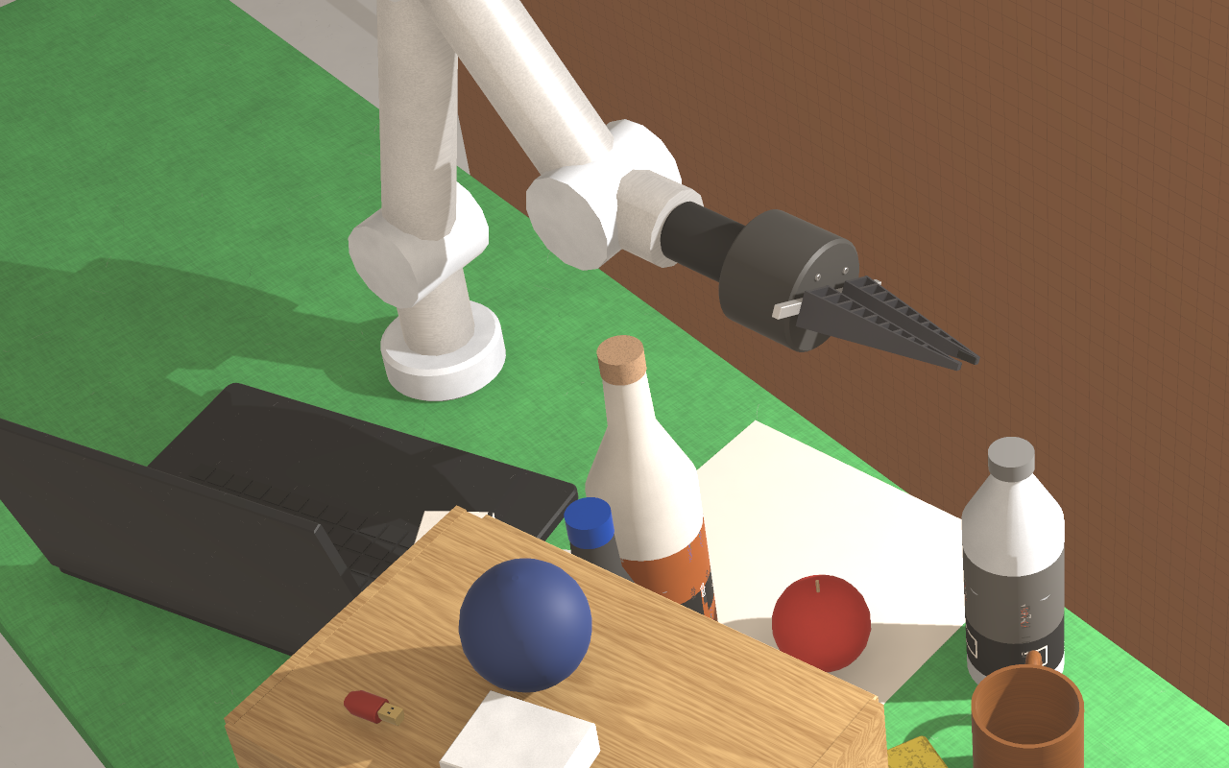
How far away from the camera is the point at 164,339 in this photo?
2040 millimetres

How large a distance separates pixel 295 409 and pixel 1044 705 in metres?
0.706

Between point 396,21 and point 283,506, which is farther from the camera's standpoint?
point 283,506

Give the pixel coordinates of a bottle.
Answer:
(1013,565)

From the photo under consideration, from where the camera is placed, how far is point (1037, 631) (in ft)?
5.113

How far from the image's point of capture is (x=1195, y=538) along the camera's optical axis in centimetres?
211.3

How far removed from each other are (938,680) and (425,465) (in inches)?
18.29

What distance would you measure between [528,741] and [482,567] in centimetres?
16.3

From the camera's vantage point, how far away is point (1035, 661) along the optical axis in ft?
4.991

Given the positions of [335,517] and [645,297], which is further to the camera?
[645,297]

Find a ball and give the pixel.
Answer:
(525,625)

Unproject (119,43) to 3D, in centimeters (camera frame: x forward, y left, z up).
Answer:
(245.0, 52.7, 36.2)

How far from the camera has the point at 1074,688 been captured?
1486 millimetres

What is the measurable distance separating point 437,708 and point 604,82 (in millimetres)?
1486

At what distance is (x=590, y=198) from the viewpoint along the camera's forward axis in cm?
163.1

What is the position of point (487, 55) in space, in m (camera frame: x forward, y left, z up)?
(1.631, 0.090, 0.233)

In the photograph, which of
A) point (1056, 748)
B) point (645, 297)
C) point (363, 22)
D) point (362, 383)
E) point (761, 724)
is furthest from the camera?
point (363, 22)

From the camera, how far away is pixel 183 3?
2.500 meters

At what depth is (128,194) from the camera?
2.225 meters
